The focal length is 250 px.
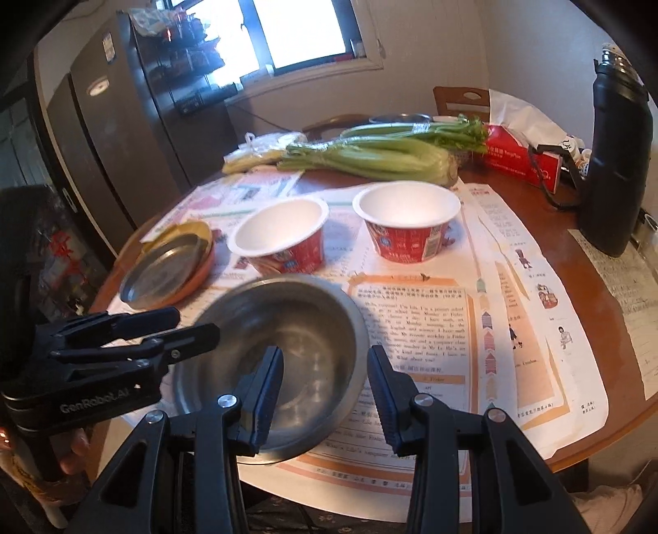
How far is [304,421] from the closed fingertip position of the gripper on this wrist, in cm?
6.5

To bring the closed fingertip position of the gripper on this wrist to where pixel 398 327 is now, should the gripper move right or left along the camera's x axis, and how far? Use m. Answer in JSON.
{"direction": "right", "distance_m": 0.056}

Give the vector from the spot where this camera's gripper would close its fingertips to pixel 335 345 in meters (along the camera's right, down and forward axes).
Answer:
(0.005, 0.005, 0.049)

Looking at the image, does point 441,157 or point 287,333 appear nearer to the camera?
point 287,333

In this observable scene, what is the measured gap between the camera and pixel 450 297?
202 mm

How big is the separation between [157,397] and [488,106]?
146.6 centimetres

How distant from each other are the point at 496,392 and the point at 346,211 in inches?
11.14

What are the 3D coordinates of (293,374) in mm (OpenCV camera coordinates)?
(-25, 67, 185)

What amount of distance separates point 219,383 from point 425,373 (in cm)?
15.8

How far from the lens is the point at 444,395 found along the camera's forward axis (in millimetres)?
149

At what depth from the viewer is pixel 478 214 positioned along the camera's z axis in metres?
0.28

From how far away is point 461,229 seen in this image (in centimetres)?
26.1

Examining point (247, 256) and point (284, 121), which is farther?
point (284, 121)

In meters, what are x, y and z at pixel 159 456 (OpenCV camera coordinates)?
(-0.048, 0.049, 0.048)

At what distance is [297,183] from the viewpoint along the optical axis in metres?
0.46

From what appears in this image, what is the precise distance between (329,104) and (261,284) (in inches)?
54.22

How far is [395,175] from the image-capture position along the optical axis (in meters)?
0.36

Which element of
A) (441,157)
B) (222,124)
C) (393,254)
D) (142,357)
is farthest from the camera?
(222,124)

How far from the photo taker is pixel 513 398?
0.425 ft

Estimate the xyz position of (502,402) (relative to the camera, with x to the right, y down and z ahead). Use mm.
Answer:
(123, 81, 131)

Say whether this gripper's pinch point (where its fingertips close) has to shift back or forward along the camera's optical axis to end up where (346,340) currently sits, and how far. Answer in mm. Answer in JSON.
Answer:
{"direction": "forward", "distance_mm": 39}

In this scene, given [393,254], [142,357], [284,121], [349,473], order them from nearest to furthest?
[142,357] → [349,473] → [393,254] → [284,121]

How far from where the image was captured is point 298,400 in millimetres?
170

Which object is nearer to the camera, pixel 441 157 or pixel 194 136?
pixel 441 157

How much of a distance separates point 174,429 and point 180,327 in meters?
0.22

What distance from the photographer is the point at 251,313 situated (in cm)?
20.6

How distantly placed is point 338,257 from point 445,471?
23.5 cm
